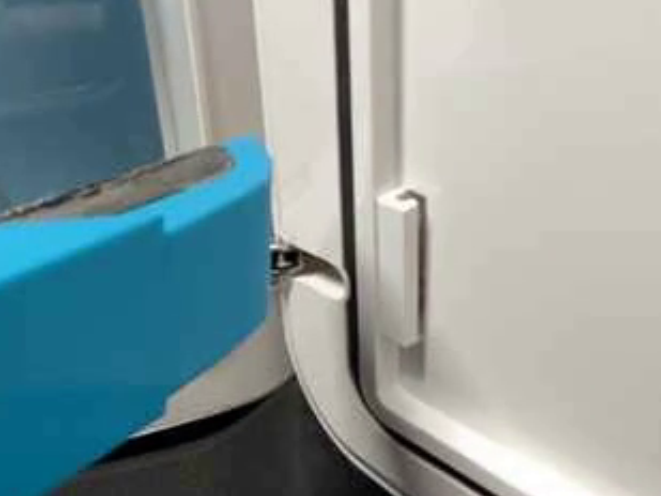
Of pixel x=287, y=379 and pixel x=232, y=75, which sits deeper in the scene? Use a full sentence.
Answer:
Between pixel x=287, y=379 and pixel x=232, y=75, the one lying at greater depth is pixel x=287, y=379.
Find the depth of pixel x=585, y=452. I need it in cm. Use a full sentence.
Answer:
Measured from the camera, pixel x=585, y=452 is 17.6 cm away.
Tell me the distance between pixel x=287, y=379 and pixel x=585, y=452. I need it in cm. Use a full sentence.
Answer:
The distance from pixel x=287, y=379 to pixel x=585, y=452 is 10.2 cm.
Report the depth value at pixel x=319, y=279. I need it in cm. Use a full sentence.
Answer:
Seen from the camera, pixel x=319, y=279 lies at a depth of 21.7 cm.
